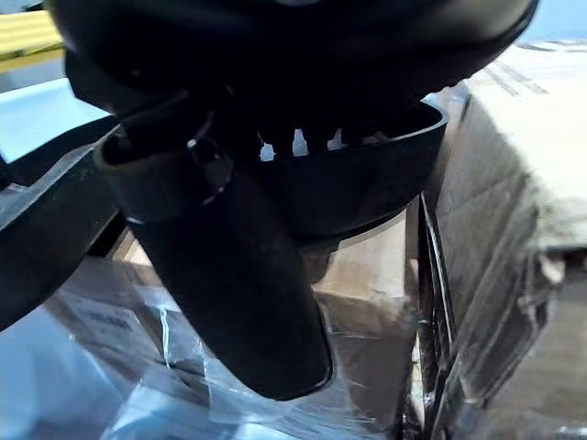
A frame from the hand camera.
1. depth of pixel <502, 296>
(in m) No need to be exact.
Roughly 0.07 m.
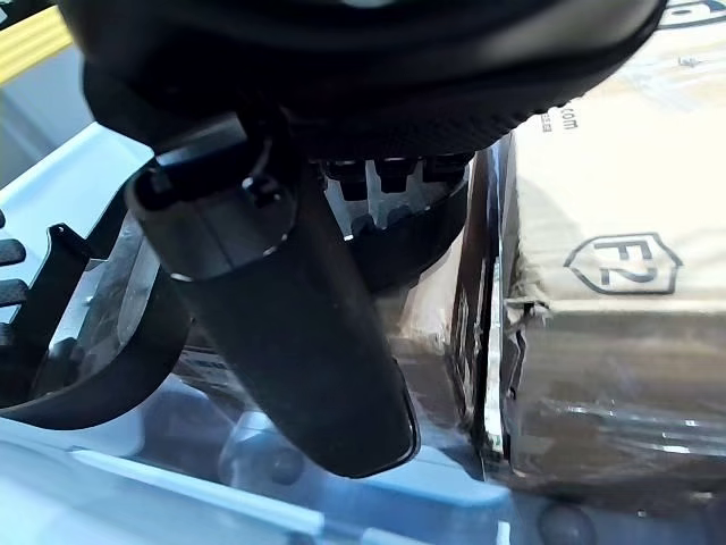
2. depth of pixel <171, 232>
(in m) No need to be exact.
Roughly 0.05 m.
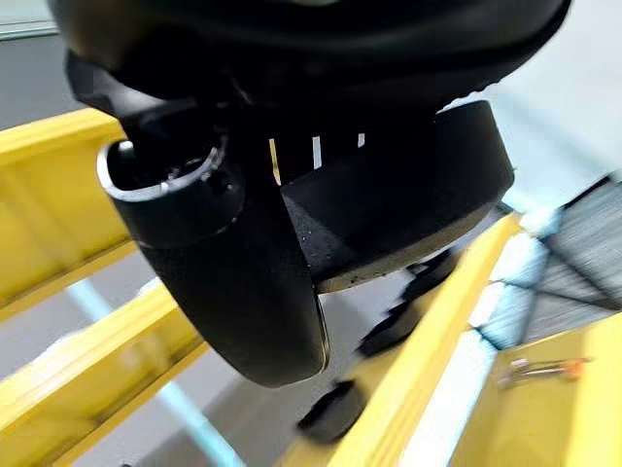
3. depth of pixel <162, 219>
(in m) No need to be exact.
Roughly 0.06 m.
